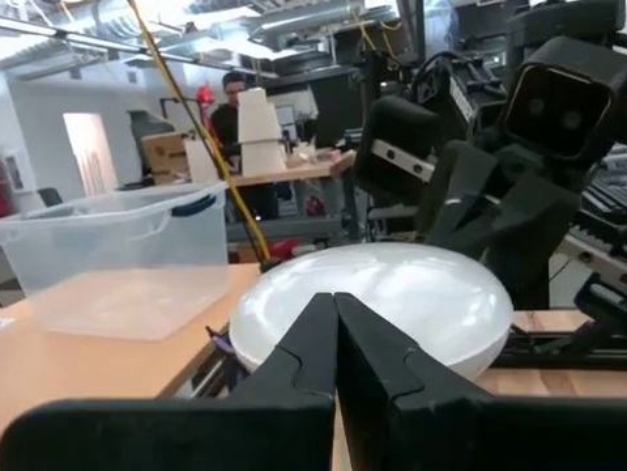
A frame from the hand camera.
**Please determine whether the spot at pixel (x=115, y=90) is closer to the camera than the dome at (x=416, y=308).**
nope

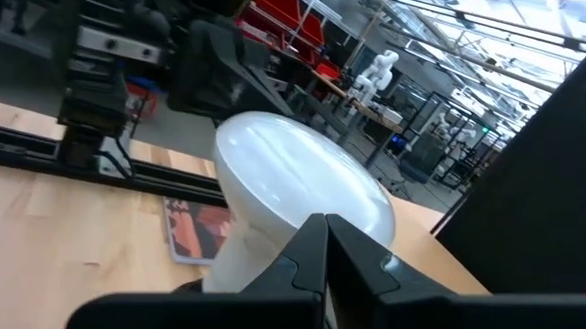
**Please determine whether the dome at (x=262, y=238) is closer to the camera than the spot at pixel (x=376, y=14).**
yep

